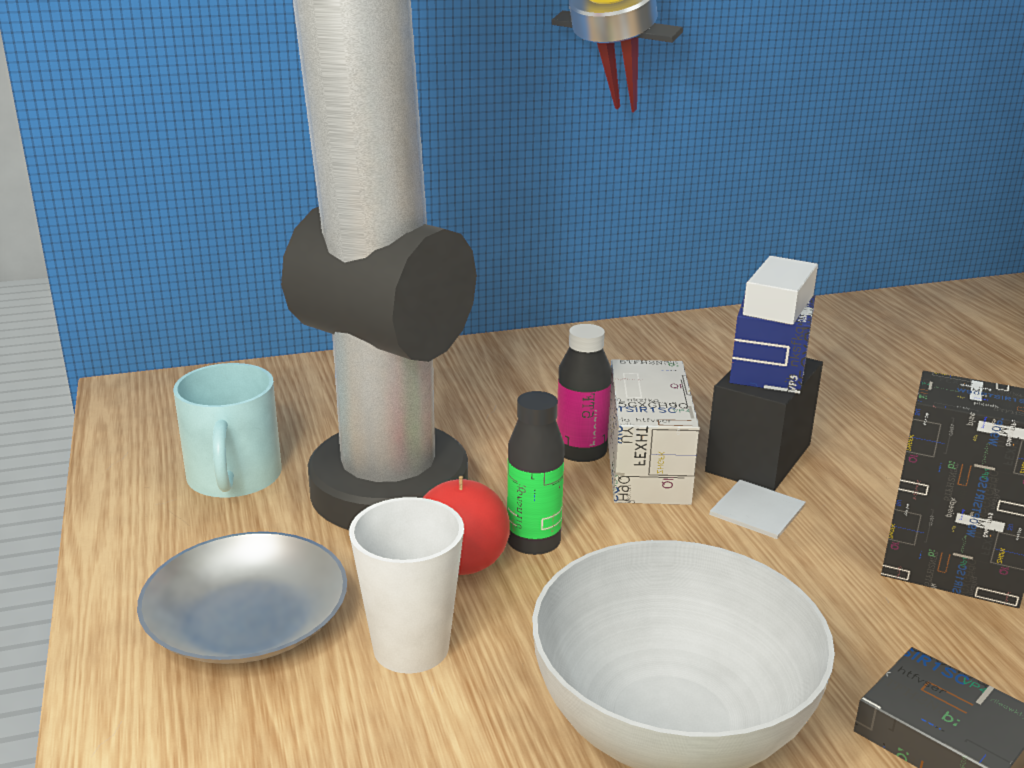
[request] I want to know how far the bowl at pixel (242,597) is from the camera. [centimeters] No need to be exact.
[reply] 79 centimetres
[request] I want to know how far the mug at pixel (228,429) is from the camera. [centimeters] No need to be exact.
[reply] 88 centimetres
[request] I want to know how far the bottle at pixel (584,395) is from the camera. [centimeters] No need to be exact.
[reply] 94 centimetres
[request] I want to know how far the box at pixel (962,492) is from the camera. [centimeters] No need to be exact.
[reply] 77 centimetres
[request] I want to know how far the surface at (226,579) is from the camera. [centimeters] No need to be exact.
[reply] 80 centimetres
